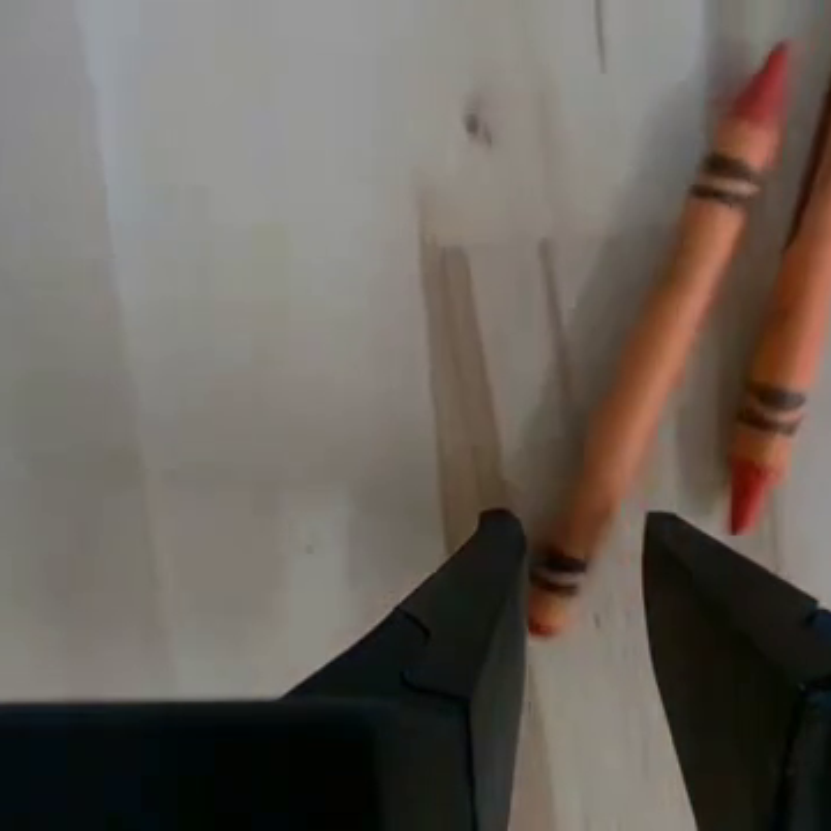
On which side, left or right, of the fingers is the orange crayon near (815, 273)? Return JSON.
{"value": "right"}
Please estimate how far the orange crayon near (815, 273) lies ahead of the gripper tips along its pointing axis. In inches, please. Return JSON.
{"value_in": 0.4}
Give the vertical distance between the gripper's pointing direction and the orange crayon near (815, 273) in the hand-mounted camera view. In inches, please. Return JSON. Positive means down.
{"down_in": -1.5}
